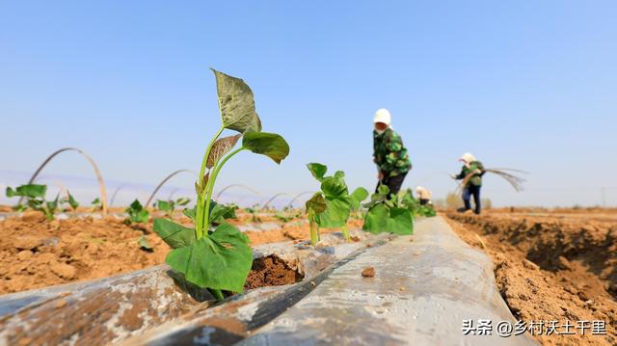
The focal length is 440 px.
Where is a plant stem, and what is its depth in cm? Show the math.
Position in the image: (200, 182)
Endpoints: (197, 238), (221, 126)
Size in the image = √((221 − 197)² + (238 − 126)²) = 115 px
Physical size ≈ 12.5 cm
Distance = focal length × physical size ÷ size in the image = 440 × 12.5 ÷ 115 = 47.8 cm
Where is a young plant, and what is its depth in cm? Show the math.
Position in the image: (211, 233)
Endpoints: (201, 287), (246, 85)
Size in the image = √((246 − 201)² + (287 − 85)²) = 207 px
Physical size ≈ 22.7 cm
Distance = focal length × physical size ÷ size in the image = 440 × 22.7 ÷ 207 = 48.3 cm
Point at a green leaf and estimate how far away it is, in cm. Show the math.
Position in the image: (215, 259)
Endpoints: (167, 263), (252, 255)
Size in the image = √((252 − 167)² + (263 − 255)²) = 85 px
Physical size ≈ 8.4 cm
Distance = focal length × physical size ÷ size in the image = 440 × 8.4 ÷ 85 = 43.5 cm
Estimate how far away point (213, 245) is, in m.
0.443
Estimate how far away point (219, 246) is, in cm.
45.1
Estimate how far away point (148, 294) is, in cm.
44.5
